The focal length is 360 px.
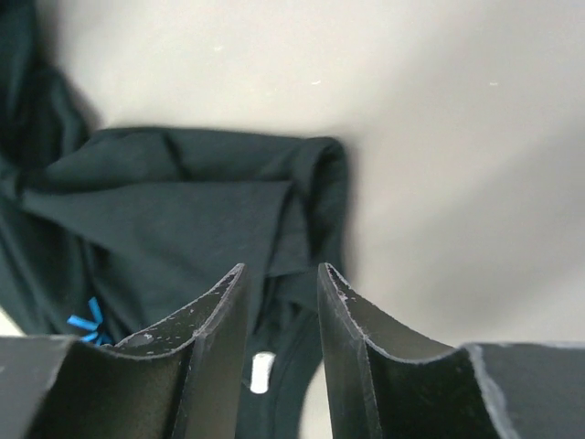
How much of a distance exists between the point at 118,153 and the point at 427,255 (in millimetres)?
216

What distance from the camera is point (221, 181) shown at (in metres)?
0.216

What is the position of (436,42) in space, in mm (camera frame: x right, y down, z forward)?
(75, -93, 184)

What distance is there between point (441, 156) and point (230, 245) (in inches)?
5.04

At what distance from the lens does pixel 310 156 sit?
20.2 cm

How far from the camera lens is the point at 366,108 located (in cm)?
20.1

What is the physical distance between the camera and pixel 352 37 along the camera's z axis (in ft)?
0.657

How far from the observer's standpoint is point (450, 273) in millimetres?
193

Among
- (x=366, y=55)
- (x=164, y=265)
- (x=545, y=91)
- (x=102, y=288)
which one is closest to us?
(x=545, y=91)

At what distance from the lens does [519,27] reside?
0.555 ft

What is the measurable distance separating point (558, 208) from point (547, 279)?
3.6 cm

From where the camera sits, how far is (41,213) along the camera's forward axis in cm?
25.7

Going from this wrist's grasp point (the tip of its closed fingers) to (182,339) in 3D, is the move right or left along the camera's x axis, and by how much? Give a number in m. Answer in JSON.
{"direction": "left", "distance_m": 0.019}

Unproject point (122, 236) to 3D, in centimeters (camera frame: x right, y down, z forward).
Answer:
(-11.3, 0.9, 23.6)

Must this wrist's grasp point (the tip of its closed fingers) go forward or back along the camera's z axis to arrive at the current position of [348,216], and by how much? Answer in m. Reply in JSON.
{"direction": "forward", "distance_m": 0.063}

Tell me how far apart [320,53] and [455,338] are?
0.179m

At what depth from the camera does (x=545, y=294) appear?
0.579 ft

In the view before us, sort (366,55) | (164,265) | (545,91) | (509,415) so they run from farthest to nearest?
1. (164,265)
2. (366,55)
3. (545,91)
4. (509,415)

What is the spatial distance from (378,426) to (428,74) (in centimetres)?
17.8

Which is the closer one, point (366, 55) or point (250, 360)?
point (366, 55)

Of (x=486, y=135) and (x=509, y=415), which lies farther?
(x=486, y=135)

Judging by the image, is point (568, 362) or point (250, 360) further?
point (250, 360)

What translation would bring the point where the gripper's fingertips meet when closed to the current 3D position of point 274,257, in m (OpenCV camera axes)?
(-0.007, 0.000, 0.061)

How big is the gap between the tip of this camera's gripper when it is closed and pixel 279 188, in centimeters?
6.6

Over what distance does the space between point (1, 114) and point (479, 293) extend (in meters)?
0.353

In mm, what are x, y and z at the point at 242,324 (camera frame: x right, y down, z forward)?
(-17, 34, 119)

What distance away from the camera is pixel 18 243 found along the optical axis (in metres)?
0.275
